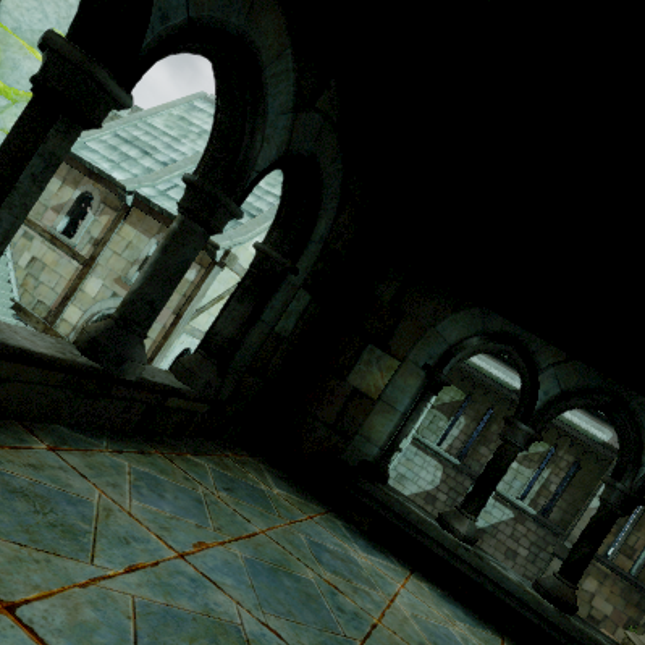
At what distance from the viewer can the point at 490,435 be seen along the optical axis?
1881cm

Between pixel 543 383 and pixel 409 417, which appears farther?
pixel 409 417

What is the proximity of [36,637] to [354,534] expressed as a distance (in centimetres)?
301

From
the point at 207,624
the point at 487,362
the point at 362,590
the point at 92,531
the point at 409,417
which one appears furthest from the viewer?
the point at 487,362

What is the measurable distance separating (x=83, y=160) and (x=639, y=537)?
80.0 feet

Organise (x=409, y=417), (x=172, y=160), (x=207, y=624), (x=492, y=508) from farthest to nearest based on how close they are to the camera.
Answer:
1. (x=172, y=160)
2. (x=492, y=508)
3. (x=409, y=417)
4. (x=207, y=624)

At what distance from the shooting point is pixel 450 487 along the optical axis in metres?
18.6

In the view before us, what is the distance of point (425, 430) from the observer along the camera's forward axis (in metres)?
19.6

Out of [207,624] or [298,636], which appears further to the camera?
[298,636]

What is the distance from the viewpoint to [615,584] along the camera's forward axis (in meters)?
16.0

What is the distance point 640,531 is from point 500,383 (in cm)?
725

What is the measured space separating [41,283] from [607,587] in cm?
2332

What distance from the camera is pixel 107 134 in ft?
75.5

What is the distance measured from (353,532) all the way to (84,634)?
9.48ft

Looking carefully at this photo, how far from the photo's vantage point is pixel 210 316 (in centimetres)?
2004

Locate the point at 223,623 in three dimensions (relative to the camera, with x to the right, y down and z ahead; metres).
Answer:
(-0.38, 1.19, 1.94)

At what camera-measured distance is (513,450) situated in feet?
13.9

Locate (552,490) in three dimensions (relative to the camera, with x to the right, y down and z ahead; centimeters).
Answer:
(853, 623, 1757)

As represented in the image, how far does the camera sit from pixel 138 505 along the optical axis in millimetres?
2535

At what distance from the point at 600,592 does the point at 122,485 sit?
63.4 feet

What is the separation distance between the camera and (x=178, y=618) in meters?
1.83

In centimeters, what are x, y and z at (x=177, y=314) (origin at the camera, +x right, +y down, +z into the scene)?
(-483, -11, 1872)

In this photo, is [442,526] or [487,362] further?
[487,362]
